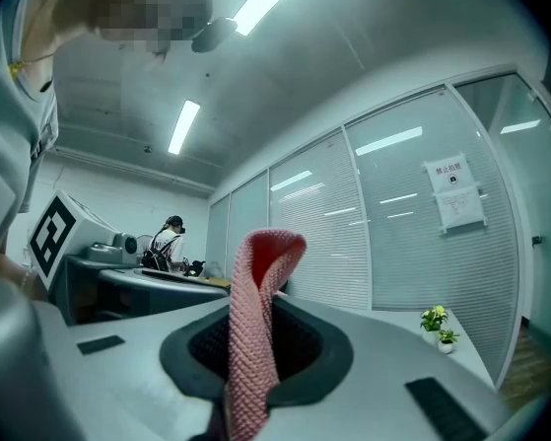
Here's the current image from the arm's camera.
how far away is the point at (340, 285) from the camera in this shot
(A) 1.1 m
(B) 2.2 m
(C) 1.5 m
(A)
Need to know the nearer one: the point at (176, 184) or the point at (256, 164).
(A) the point at (256, 164)
(B) the point at (176, 184)
(A)
Can you estimate how far the point at (218, 191) is from the point at (340, 285)?
(A) 4.4 m
(B) 2.8 m
(B)
